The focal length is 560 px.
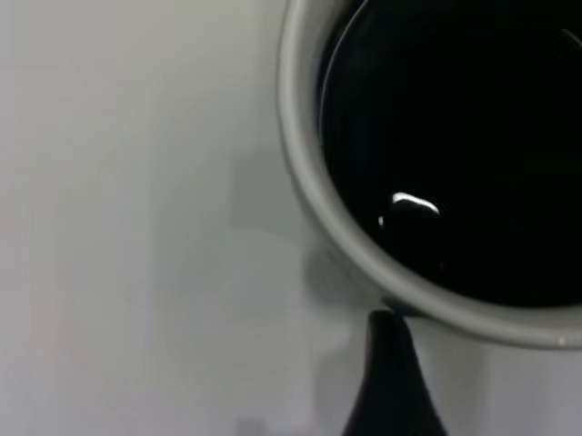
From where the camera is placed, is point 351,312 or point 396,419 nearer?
point 396,419

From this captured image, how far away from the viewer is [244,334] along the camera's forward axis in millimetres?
202

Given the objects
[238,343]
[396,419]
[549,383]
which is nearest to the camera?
[396,419]

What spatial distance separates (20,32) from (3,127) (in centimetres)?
3.8

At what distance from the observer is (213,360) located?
20.4 cm

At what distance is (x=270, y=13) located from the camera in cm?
19.7

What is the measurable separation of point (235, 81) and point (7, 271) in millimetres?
113

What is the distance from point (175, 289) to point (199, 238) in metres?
0.021

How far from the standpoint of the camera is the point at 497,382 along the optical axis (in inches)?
7.23

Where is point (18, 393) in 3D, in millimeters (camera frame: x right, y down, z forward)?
(-105, 64, 211)

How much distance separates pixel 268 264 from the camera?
202mm

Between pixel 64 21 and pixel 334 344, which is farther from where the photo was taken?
pixel 64 21

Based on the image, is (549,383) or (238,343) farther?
(238,343)

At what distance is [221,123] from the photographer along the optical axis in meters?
0.200

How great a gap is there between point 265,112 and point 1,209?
4.31 inches

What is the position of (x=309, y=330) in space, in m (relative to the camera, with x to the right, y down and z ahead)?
(0.004, 0.038, 0.198)

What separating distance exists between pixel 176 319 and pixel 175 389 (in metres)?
0.025

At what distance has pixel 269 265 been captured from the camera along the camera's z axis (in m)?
0.202

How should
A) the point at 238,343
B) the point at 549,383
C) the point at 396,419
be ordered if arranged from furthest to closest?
the point at 238,343 → the point at 549,383 → the point at 396,419

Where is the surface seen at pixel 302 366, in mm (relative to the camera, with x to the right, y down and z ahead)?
(2, 50, 198)

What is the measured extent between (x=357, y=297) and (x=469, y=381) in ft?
0.149

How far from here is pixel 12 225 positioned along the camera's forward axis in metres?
0.215

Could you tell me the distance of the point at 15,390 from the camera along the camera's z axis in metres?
0.212
